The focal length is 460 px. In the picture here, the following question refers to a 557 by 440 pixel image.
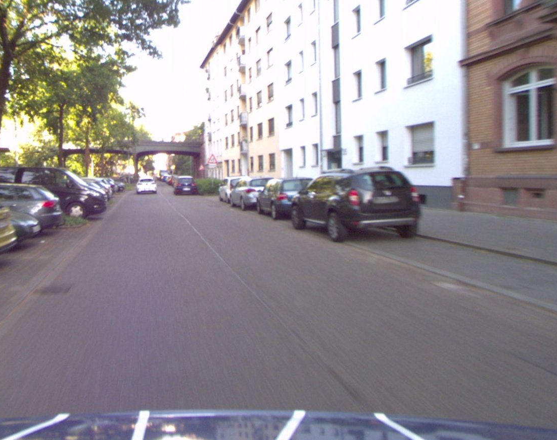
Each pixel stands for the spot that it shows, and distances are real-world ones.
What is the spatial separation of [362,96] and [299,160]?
8.28 metres

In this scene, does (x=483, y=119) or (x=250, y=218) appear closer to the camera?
(x=483, y=119)

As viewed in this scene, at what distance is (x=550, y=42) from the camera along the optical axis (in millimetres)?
13240

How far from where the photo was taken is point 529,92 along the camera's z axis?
1437 cm

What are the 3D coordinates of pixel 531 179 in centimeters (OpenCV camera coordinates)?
(611, -113, 1421)

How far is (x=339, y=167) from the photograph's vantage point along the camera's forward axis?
87.3 feet

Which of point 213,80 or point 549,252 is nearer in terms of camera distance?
point 549,252

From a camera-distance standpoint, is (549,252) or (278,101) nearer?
(549,252)

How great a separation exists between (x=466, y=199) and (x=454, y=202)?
26.4 inches

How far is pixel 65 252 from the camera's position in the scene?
31.0ft

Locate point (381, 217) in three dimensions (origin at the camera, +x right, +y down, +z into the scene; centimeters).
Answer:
(198, -10, 1082)

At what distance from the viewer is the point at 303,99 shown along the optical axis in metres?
30.0

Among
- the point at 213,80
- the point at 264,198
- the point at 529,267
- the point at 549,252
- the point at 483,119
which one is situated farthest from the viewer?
the point at 213,80

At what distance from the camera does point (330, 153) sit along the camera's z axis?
26380 mm

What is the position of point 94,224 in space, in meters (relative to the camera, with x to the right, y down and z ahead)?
(-6.41, 0.22, 14.98)

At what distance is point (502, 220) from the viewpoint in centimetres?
1488

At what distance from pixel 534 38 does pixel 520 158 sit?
3.05 m

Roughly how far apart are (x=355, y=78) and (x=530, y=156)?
10.5 m

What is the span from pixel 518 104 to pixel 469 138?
166 cm

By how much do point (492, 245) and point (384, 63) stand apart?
12.1 metres

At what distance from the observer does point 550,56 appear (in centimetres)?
1336

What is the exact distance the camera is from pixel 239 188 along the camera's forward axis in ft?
72.2

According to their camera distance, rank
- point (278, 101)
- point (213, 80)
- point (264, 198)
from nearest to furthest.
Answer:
point (264, 198), point (278, 101), point (213, 80)
